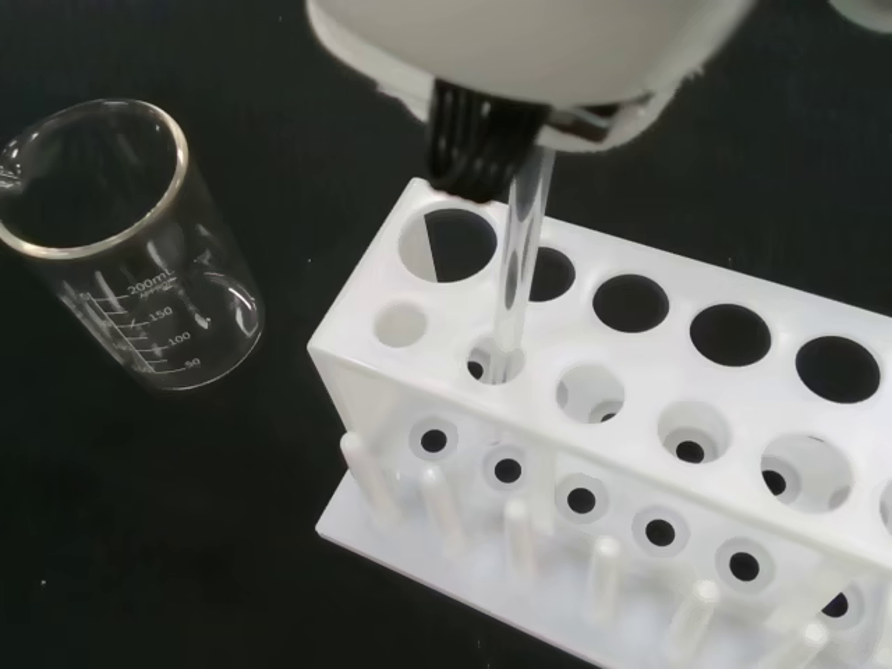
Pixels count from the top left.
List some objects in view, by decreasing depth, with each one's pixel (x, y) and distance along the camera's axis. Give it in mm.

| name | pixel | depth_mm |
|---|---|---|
| glass beaker | [108, 201] | 328 |
| white test tube rack | [683, 463] | 222 |

